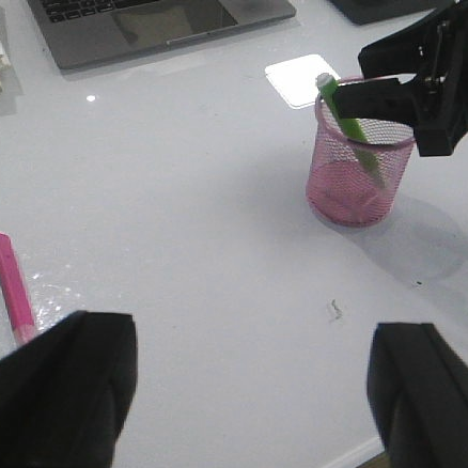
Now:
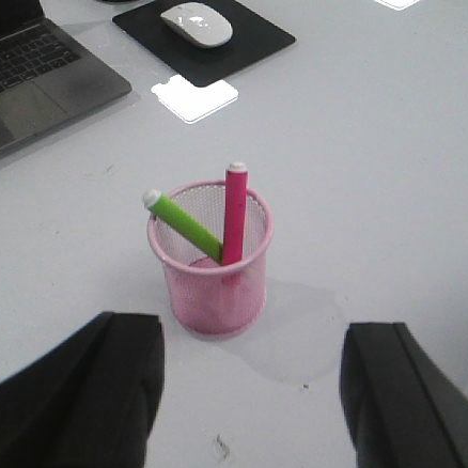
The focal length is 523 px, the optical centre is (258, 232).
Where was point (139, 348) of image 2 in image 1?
on the gripper
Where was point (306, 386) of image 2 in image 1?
[419, 283]
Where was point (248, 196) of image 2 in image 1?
hidden
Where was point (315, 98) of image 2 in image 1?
hidden
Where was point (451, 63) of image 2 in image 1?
out of view
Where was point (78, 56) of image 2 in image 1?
out of view
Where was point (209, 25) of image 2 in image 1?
out of view
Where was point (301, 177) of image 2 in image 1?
hidden
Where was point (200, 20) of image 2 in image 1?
out of view
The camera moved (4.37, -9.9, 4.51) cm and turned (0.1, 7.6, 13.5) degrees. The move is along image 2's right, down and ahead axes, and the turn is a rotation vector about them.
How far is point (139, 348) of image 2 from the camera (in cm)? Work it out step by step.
In image 1: it moves with the camera, so can't triangulate
Depth by eye ≈ 10.2 cm
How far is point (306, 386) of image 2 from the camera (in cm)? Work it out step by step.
In image 1: (419, 283)
Lens distortion: small
Without the rotation = (419, 283) rotated by (-0.1, -7.6, -13.5) degrees = (353, 252)
Shift in y = 252 - 386 = -134 px
Pixels from centre = 252 - 232 = 20 px
Depth = (focal length * move down - pixels from centre * move ahead) / shift = (523 * (-9.9) - 20 * 4.51) / (-134) = (-5177.7 - 90.2) / (-134) = -5267.9 / (-134) = 39.3 cm
